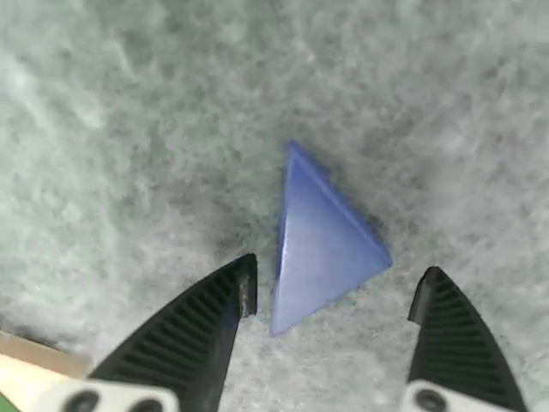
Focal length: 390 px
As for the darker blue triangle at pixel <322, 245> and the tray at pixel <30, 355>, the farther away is the tray.
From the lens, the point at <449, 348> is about 8.8cm away.
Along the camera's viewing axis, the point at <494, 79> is 9.8cm out.
